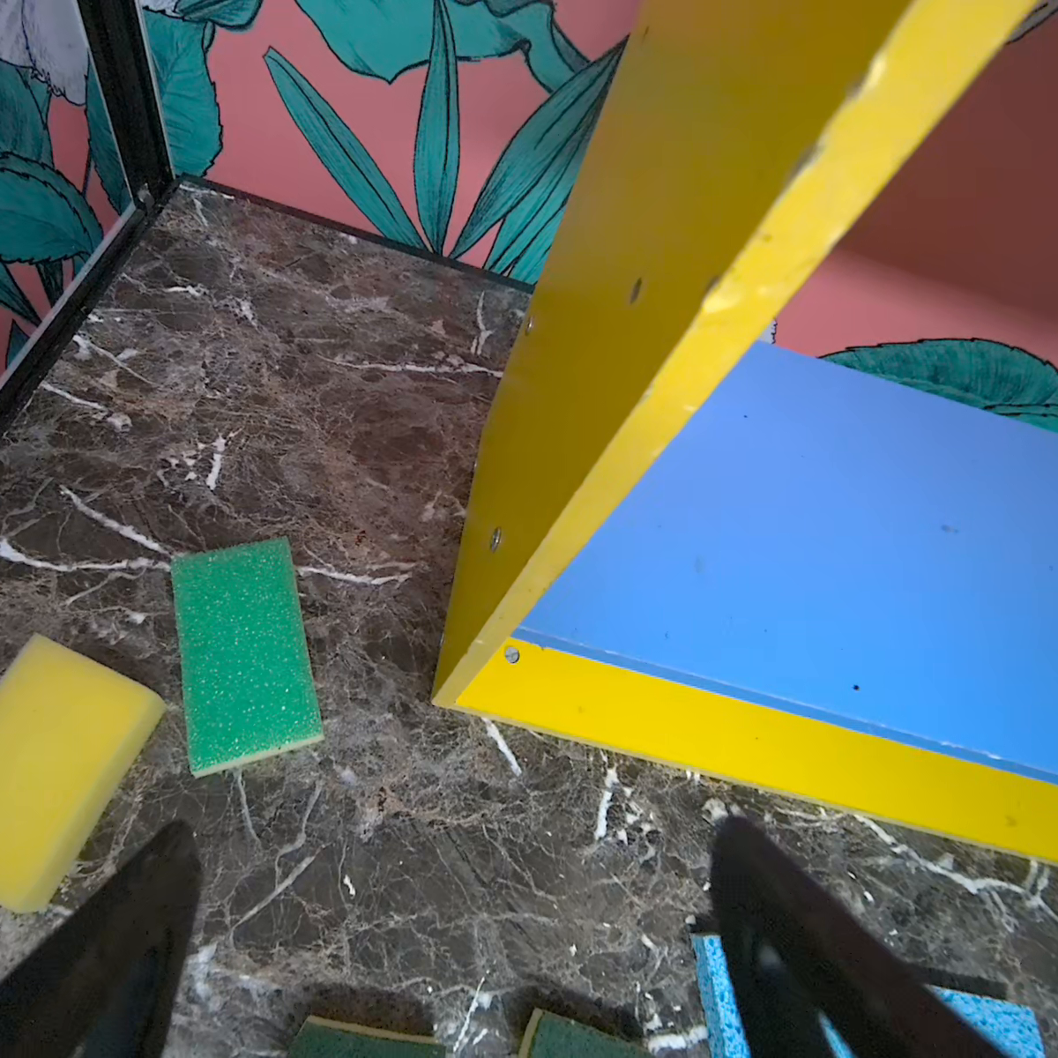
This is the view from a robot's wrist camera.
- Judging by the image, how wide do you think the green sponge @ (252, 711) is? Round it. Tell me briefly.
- The green sponge @ (252, 711): about 0.07 meters.
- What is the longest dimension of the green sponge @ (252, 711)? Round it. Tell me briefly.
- Approximately 0.11 meters.
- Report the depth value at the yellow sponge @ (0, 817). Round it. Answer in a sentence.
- I'd estimate 0.27 meters.
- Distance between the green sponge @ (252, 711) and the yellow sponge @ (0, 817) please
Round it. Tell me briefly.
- Best guess: 0.11 meters.
